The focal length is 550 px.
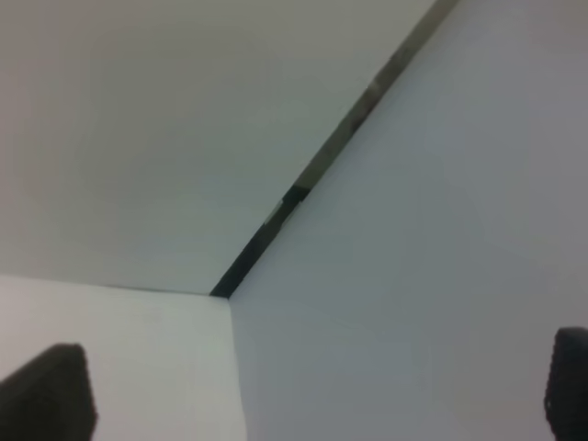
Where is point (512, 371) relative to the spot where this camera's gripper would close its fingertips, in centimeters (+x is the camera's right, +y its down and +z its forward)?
(15.2, 7.4, 27.8)

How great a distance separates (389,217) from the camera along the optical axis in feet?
1.76

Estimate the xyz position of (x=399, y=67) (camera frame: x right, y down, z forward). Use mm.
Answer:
(104, -152, 540)

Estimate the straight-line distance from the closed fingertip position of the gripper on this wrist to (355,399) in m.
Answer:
0.42

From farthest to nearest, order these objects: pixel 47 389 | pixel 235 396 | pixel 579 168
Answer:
pixel 235 396 > pixel 579 168 > pixel 47 389

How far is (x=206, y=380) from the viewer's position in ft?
2.19

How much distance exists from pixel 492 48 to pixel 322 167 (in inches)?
8.50

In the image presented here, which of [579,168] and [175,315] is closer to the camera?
[579,168]

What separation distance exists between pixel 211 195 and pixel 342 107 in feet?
0.56

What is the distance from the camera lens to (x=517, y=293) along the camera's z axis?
0.41m

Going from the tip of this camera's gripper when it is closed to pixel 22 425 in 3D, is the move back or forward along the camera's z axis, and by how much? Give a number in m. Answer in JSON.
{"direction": "back", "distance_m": 0.027}

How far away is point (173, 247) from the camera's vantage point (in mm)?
656

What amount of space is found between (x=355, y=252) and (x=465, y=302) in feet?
0.48

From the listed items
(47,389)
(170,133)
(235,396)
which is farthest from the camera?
(235,396)

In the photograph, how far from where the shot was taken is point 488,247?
438 mm

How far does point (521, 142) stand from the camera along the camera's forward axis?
435 mm

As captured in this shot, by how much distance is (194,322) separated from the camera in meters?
0.71

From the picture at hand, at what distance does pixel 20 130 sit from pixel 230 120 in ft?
0.59

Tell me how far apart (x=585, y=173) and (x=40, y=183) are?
0.47m

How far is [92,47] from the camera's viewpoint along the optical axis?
43.2 centimetres

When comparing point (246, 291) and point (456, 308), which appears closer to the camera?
point (456, 308)

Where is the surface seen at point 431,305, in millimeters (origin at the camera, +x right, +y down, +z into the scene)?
(118, 69, 471)

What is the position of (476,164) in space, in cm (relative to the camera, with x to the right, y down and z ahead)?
(15.5, -5.0, 46.7)

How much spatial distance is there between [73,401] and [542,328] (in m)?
0.35

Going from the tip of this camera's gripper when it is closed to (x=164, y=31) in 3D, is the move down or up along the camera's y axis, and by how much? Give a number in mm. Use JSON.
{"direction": "up", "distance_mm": 181}

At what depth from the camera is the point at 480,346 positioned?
0.42 m

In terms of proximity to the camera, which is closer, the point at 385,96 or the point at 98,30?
the point at 98,30
